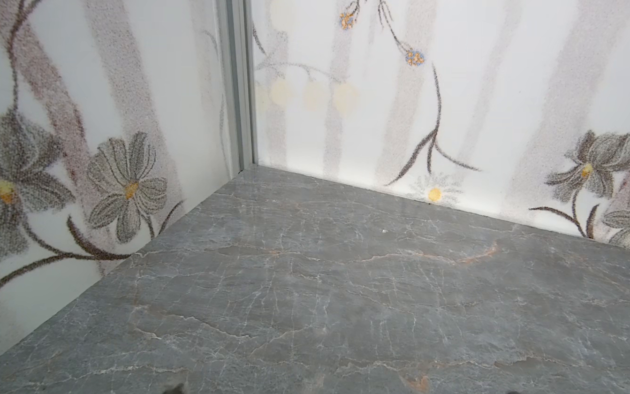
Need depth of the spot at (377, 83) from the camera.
around 45.2 cm
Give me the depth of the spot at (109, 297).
around 27.6 cm
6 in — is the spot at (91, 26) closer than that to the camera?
no
